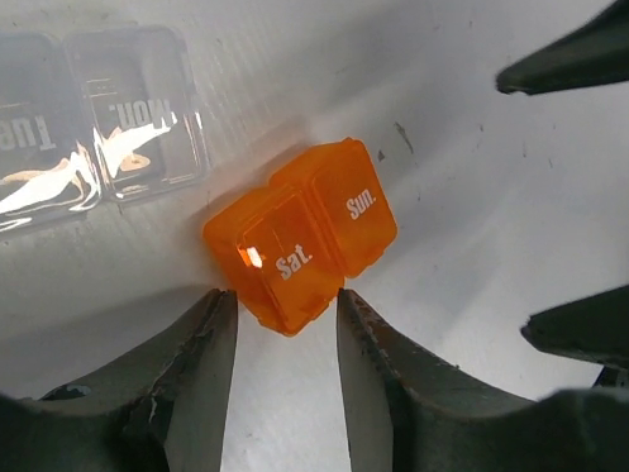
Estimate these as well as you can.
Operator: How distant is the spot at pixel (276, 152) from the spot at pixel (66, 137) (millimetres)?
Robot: Roughly 75 millimeters
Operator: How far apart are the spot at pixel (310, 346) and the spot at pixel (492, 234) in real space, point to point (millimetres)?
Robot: Roughly 125 millimeters
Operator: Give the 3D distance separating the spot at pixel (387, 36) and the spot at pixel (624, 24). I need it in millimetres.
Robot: Roughly 89 millimeters
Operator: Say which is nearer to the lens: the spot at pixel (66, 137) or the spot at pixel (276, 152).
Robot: The spot at pixel (66, 137)
